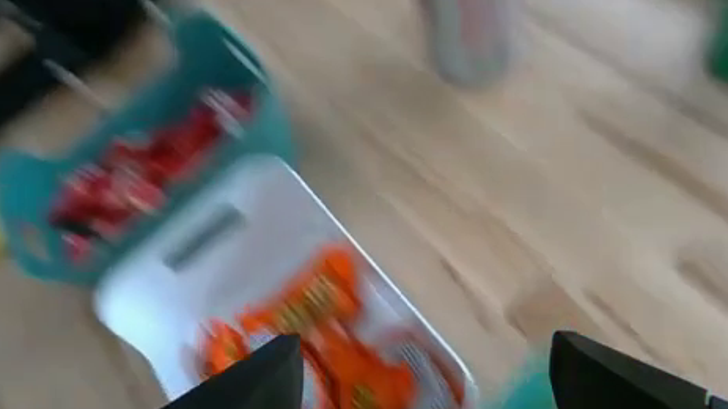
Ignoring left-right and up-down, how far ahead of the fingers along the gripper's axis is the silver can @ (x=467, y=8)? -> 258 mm
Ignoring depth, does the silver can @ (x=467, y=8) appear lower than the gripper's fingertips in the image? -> no
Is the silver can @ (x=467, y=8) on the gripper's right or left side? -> right
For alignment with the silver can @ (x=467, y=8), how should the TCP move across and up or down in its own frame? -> right by 40 mm; up by 95 mm
